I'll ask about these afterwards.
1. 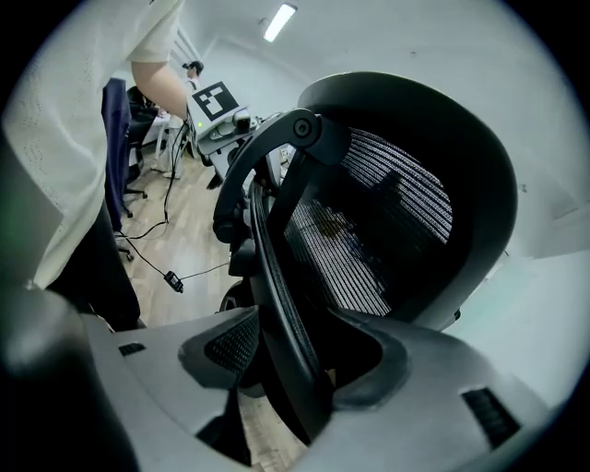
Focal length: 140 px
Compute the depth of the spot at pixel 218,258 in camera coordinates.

Approximately 117.5 centimeters.

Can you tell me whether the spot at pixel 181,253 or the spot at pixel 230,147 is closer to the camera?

The spot at pixel 230,147 sits closer.

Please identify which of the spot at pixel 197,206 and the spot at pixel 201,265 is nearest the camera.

The spot at pixel 201,265 is closer to the camera.

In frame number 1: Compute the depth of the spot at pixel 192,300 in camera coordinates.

Depth: 80.2 centimeters.

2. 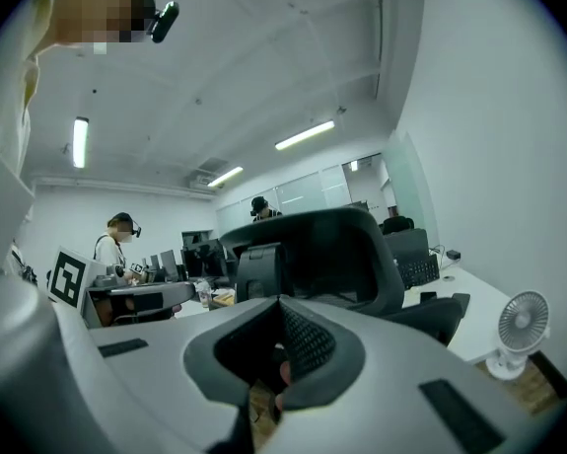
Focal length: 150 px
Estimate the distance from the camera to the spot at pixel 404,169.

The camera is 188.6 centimeters from the spot at pixel 404,169.

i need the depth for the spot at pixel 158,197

Roughly 330.4 centimeters.

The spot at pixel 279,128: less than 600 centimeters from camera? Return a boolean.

true

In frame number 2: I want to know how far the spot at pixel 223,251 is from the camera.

Close to 119.6 centimeters.

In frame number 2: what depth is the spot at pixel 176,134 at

The depth is 232.1 centimeters.

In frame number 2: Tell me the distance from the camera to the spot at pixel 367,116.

I'd say 248.1 centimeters.

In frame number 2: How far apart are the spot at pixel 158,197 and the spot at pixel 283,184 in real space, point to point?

Around 342.0 centimeters.

